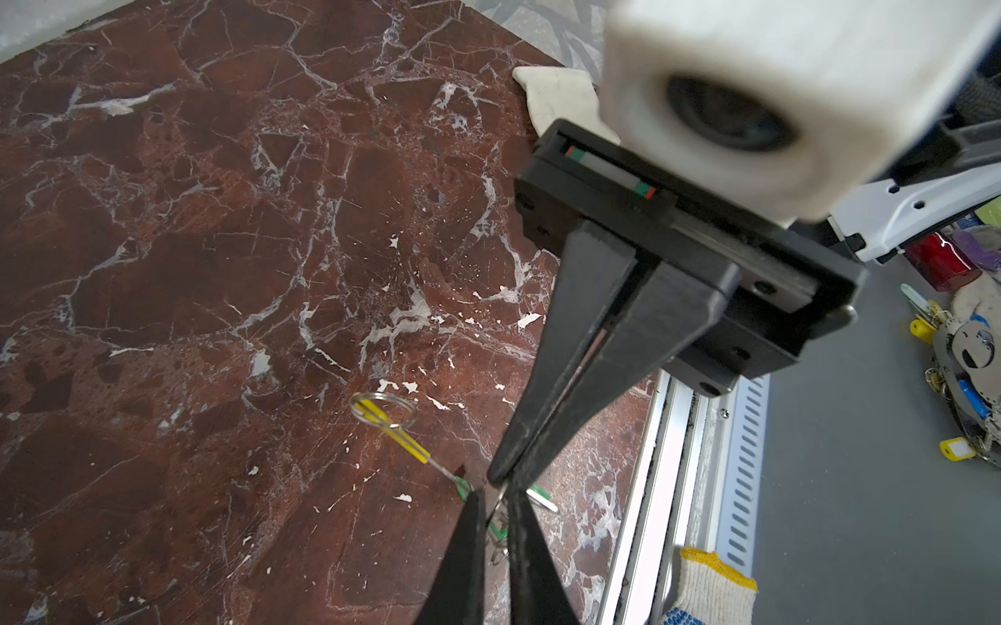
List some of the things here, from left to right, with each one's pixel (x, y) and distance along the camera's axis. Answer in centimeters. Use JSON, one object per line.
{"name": "yellow handled tool", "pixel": [371, 414], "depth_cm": 29.8}
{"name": "white cloth", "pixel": [552, 94], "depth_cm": 49.6}
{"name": "white knit glove", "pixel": [711, 591], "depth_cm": 29.5}

